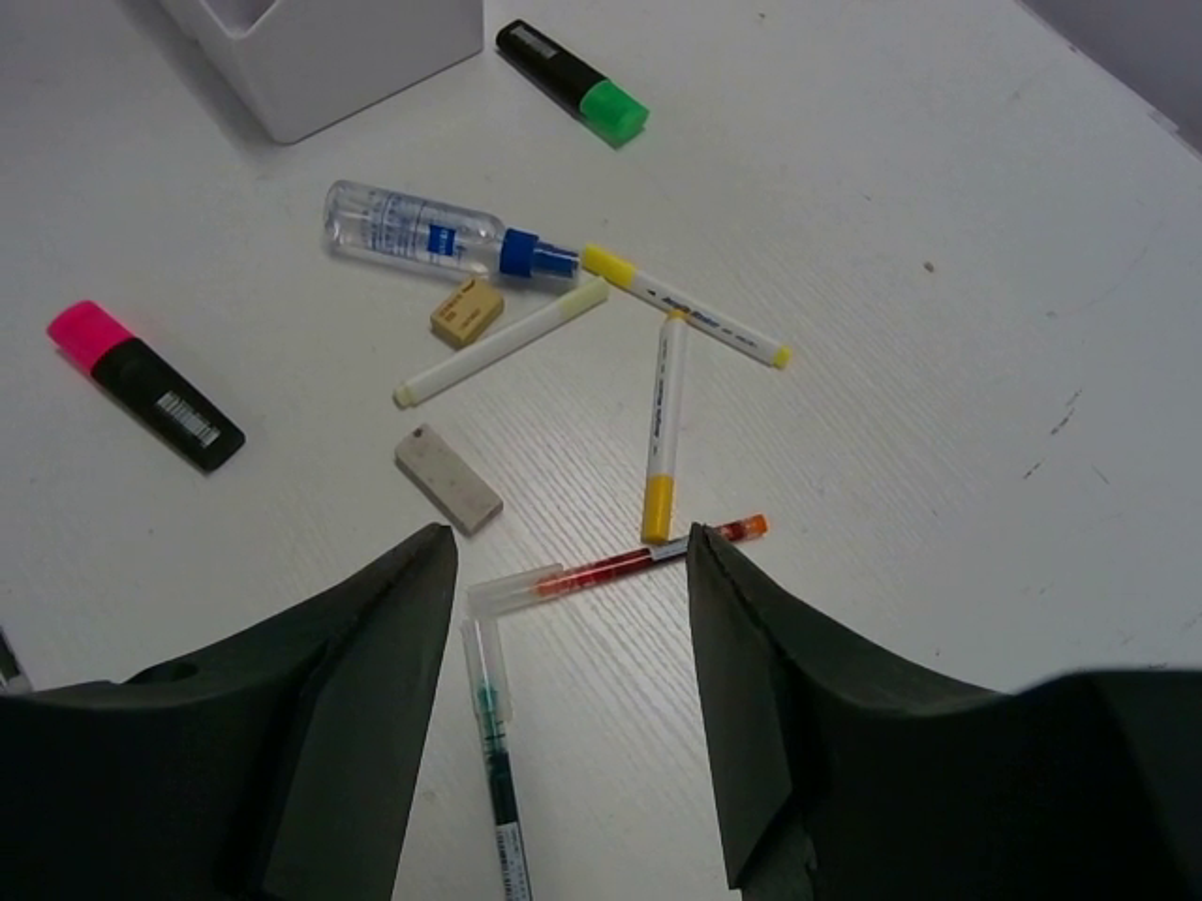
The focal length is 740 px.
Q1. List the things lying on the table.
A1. highlighters, markers, pens, erasers, a small bottle and a white container

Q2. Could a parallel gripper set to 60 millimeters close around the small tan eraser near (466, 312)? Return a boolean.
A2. true

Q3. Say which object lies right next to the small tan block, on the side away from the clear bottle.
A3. A white marker with pale yellow ends lies next to the tan block.

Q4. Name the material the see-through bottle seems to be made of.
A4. clear plastic

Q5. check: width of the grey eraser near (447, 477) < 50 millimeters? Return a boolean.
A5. true

